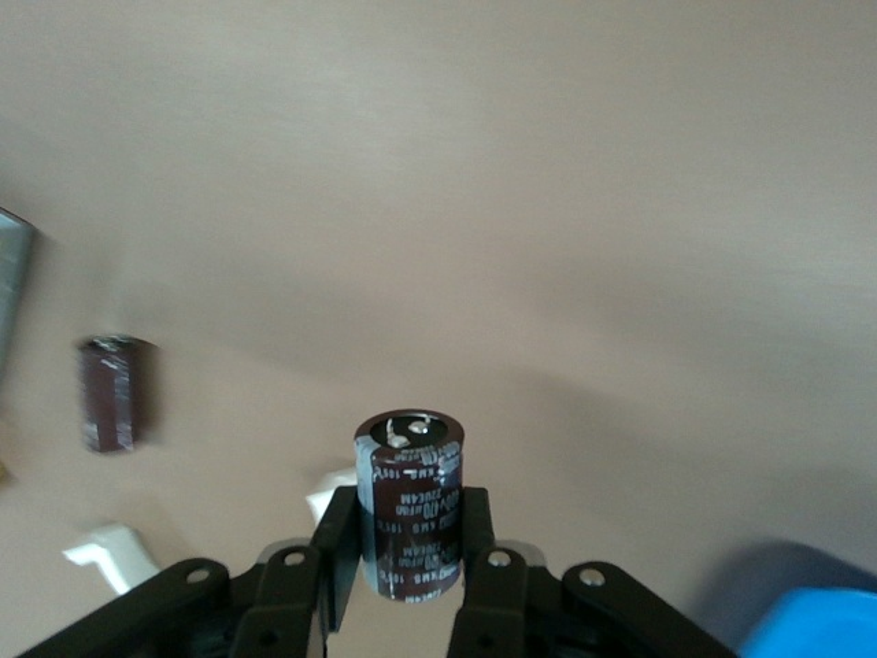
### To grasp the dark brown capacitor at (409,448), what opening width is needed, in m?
0.027 metres

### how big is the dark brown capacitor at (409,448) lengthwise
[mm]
55 millimetres

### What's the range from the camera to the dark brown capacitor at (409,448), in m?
0.148 metres

